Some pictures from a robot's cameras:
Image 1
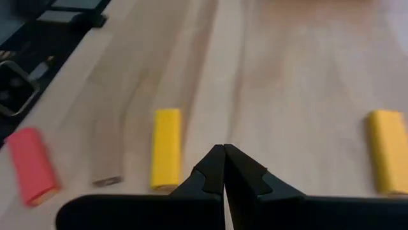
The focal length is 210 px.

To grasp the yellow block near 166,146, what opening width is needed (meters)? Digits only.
0.024

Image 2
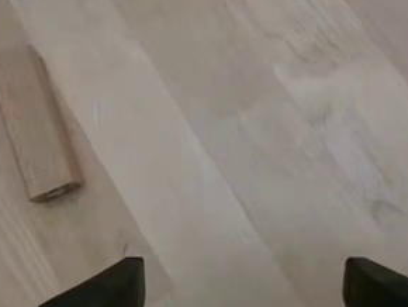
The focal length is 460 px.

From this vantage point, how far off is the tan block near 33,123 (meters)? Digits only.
0.220

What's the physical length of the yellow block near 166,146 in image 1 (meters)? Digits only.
0.074

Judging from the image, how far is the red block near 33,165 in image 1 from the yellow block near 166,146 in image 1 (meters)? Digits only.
0.119

